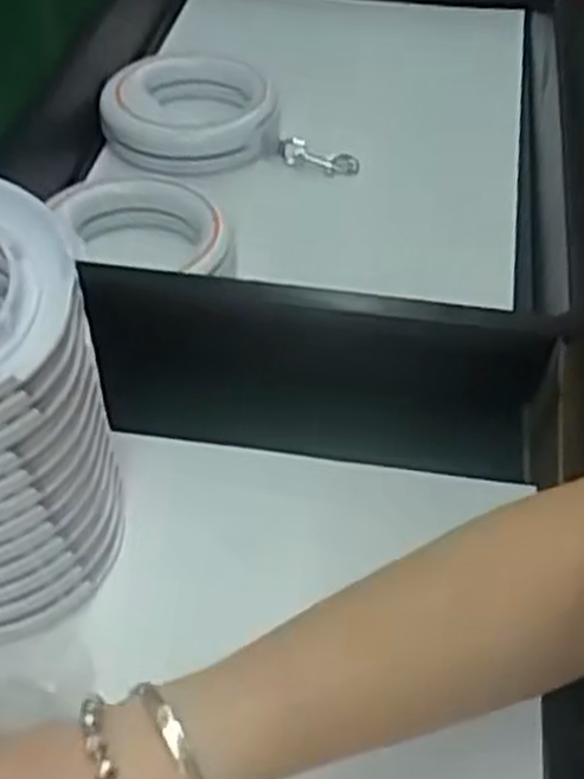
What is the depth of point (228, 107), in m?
0.695
